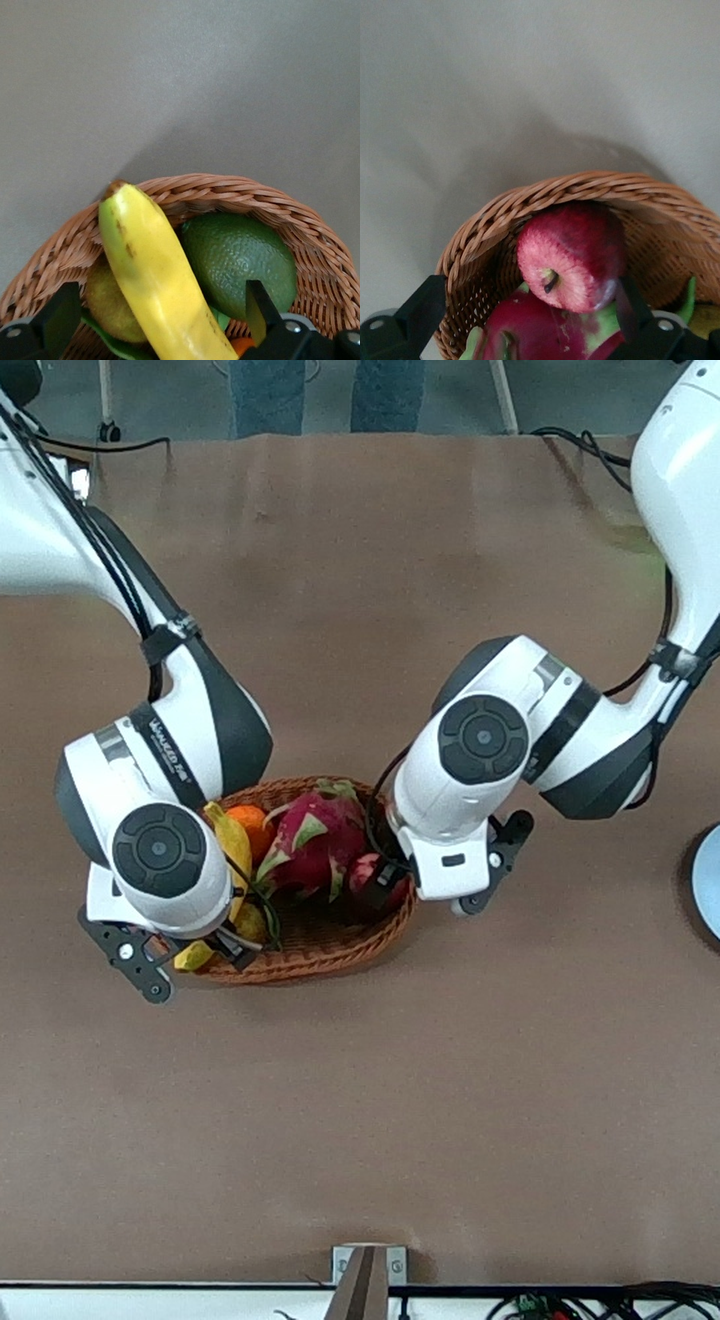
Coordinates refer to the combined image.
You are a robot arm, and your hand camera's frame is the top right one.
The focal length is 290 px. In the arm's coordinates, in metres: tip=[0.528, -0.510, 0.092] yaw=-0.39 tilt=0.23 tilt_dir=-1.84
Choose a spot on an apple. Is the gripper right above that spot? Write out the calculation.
Apple: pixel (571, 254)
Going straight down, the gripper lands at: (532, 267)
Error right in the image ≈ 0.025 m
Error up in the image ≈ 0.016 m
Image right, in the arm's axes = (cos(yaw), sin(yaw)) = (cos(-0.39), sin(-0.39)) = (0.925, -0.380)
Image up, in the arm's axes = (-sin(yaw), cos(yaw)) = (0.380, 0.925)
Move = error right * image right + error up * image up = 0.025 * (0.925, -0.380) + 0.016 * (0.380, 0.925) = (0.029, 0.005) m
New position = tip + move = (0.528, -0.510) + (0.029, 0.005) = (0.557, -0.505) m
Length of the move = sqrt(0.029^2 + 0.005^2) = 0.029 m
Lined up (within 0.02 m)? 0.029 >= 0.02, so no
